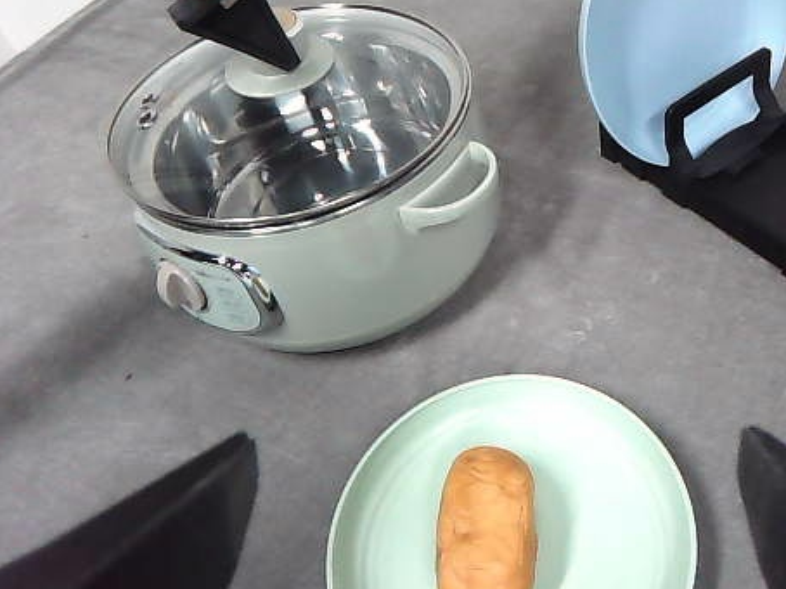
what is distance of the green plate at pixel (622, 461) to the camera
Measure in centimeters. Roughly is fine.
46 centimeters

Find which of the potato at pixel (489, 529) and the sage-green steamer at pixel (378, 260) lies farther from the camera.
the sage-green steamer

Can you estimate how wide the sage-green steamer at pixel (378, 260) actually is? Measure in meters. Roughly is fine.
0.21 meters

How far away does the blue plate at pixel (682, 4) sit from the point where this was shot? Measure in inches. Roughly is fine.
23 inches

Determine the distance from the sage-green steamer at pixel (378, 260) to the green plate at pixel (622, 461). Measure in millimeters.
189 millimeters

